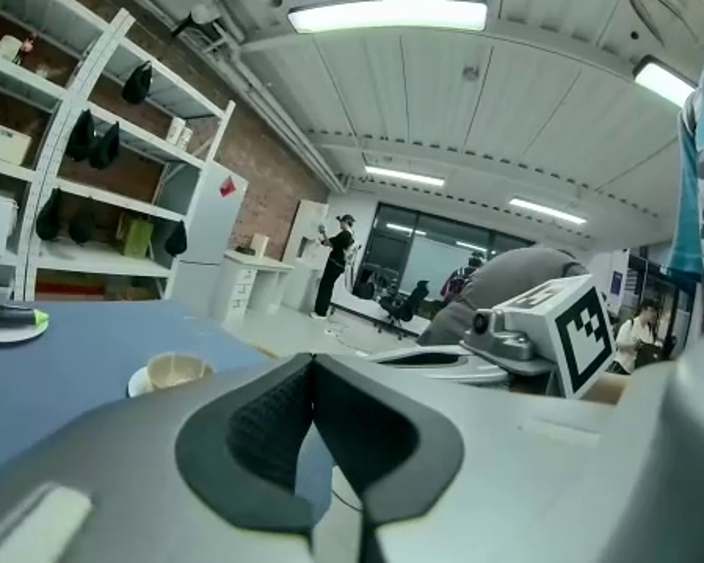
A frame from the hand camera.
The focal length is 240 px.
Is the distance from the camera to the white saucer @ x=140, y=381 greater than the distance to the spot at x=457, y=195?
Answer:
no
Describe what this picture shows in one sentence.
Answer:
A wide-angle view past dark gripper fingers shows a blue tabletop with dishes on it, in a bright room with white shelves, a brick wall and a few people in the background.
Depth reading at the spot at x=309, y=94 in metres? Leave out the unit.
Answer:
2.22
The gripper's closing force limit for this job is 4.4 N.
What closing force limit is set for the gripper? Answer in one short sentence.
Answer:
The gripper's closing force limit is 4.4 N.
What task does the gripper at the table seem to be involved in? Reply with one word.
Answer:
Manipulation
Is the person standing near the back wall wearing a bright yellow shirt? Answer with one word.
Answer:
No
